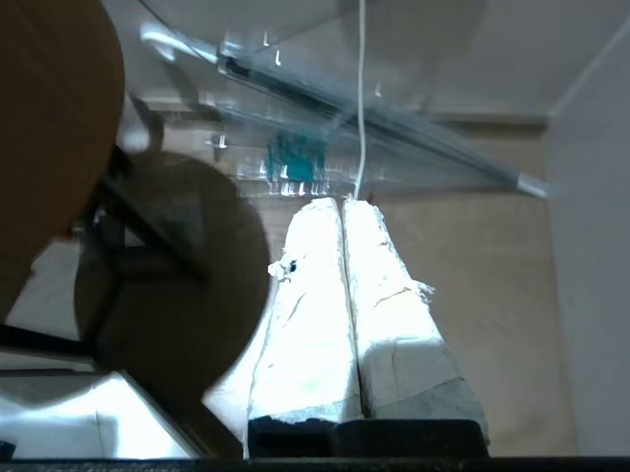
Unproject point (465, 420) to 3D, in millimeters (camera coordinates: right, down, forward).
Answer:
(24, 29, 68)

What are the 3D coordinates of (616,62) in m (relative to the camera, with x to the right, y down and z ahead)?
(0.430, -0.247, 0.627)

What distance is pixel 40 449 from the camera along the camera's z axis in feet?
1.440

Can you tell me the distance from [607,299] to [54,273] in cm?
89.1

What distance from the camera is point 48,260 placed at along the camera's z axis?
77.2cm

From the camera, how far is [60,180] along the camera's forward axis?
29.7cm

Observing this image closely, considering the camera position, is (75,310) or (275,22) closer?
(275,22)

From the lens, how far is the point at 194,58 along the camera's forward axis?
0.691 meters

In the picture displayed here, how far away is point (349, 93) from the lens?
27.30 inches

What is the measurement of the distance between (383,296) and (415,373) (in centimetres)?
1.7

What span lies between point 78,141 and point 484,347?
67.4 centimetres

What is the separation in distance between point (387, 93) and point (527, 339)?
0.486 metres

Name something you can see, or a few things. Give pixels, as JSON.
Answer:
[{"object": "clear rack", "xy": [340, 129]}]

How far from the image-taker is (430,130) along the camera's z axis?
740 millimetres

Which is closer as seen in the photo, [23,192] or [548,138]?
[23,192]

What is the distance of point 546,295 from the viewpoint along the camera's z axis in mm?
758

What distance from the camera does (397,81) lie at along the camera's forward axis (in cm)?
74.5

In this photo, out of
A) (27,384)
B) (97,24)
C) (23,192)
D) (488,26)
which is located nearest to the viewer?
(23,192)
